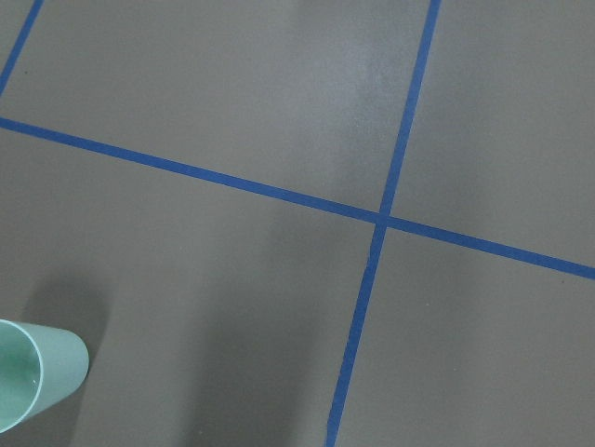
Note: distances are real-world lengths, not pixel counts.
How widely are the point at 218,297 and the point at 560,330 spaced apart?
0.30 meters

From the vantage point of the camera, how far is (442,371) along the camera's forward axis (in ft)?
1.21

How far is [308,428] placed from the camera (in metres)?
0.36

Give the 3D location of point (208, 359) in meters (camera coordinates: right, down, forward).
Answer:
(-0.079, 0.122, 0.379)

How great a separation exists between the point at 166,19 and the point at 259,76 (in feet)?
0.41

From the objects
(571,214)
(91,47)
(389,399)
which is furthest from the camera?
(91,47)

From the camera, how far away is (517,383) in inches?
14.28

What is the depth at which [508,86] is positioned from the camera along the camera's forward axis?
0.42 metres

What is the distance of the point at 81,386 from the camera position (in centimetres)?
37.9

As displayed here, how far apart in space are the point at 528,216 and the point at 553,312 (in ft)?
0.28

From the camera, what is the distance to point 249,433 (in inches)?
14.34

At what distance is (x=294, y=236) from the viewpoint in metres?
0.40

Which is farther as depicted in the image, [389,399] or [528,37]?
[528,37]

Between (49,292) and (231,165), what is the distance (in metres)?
0.21

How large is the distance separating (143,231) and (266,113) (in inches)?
6.54

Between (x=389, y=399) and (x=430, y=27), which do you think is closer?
(x=389, y=399)

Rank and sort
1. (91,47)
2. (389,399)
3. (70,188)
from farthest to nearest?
(91,47)
(70,188)
(389,399)

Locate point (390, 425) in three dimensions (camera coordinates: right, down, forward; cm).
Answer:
(7.8, 17.1, 36.1)

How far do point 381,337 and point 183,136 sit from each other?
0.886ft

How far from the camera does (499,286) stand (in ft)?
1.25

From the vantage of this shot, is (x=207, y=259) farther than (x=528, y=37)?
No

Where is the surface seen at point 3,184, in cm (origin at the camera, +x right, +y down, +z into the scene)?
(-29.3, -3.7, 42.6)

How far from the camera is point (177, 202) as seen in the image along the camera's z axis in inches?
16.26
